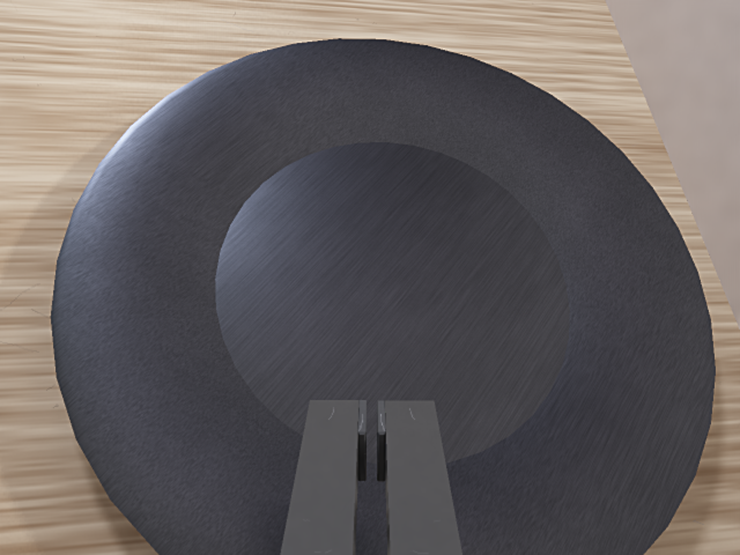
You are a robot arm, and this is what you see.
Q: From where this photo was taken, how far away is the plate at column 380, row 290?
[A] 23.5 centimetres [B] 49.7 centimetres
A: A
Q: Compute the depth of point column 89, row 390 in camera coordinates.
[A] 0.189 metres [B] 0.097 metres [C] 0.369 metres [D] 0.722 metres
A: A
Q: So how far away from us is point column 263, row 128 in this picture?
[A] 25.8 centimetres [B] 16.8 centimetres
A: A
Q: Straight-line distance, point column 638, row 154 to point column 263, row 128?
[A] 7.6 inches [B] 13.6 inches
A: A
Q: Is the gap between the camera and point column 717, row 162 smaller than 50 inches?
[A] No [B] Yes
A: B
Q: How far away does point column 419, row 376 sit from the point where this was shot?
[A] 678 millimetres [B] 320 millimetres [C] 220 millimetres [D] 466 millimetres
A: C
